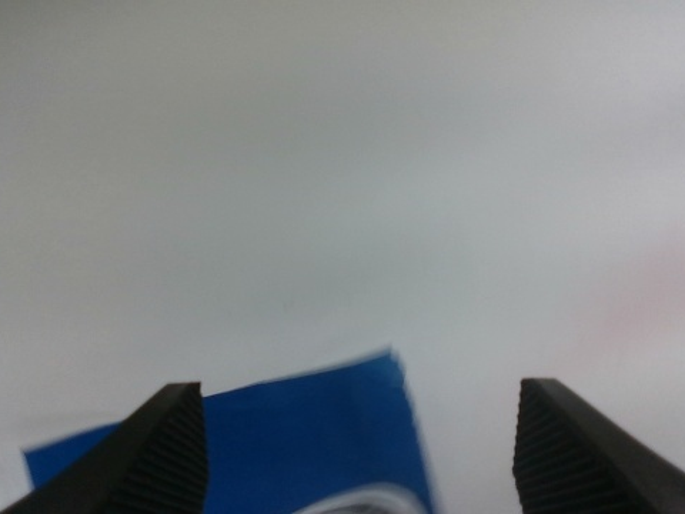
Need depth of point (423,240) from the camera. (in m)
approximately 0.299 m
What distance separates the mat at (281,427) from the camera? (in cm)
approximately 29.0 cm
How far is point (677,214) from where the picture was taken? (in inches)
approximately 11.2 in
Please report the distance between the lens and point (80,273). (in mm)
approximately 330 mm
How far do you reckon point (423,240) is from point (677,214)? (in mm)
approximately 110 mm
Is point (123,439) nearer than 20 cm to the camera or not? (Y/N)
Y
